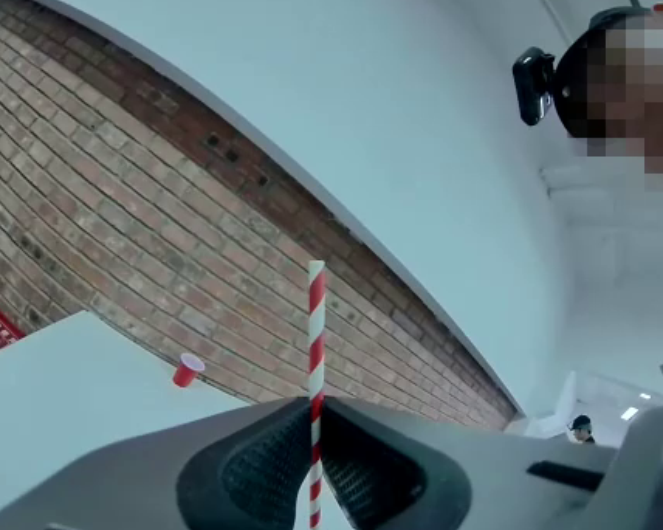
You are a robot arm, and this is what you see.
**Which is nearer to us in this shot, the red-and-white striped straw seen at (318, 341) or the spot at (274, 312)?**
red-and-white striped straw seen at (318, 341)

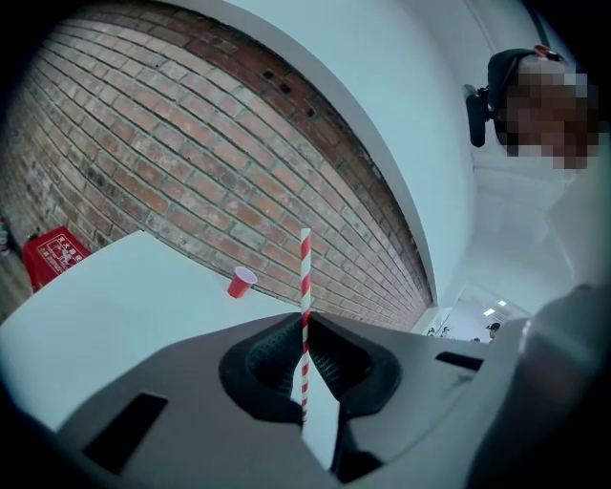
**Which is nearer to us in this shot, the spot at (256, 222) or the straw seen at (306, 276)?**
straw seen at (306, 276)

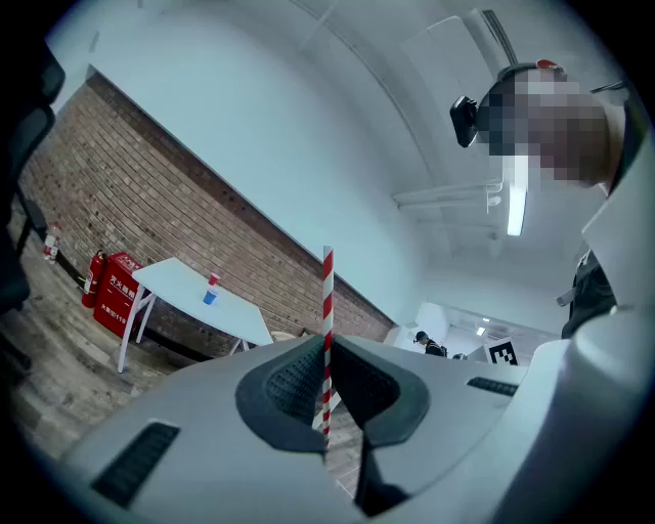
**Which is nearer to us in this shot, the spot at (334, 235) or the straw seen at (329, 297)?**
straw seen at (329, 297)

